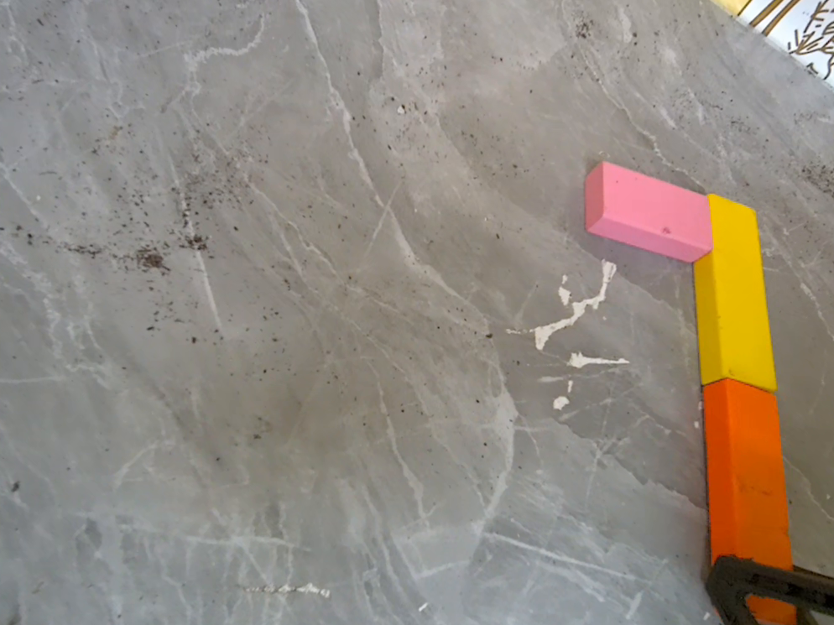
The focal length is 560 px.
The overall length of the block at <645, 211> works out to 6 centimetres.
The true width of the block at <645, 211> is 3 centimetres.
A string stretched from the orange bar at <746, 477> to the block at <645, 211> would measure 12 centimetres.
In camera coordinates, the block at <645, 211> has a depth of 26 centimetres.
